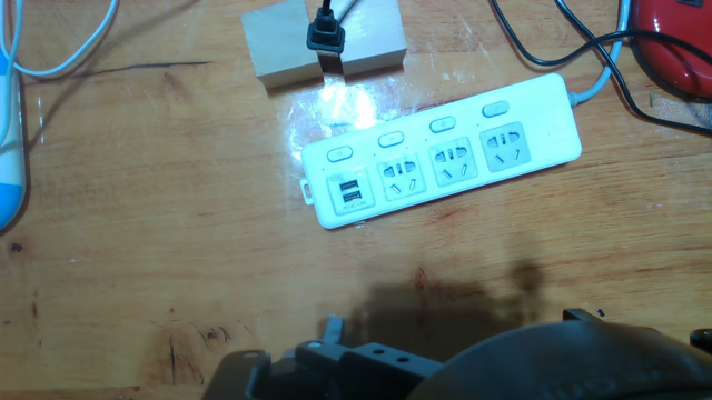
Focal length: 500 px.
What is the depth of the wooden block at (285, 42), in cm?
37.1
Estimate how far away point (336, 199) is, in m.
0.398
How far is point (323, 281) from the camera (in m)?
0.428
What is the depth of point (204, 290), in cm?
42.9
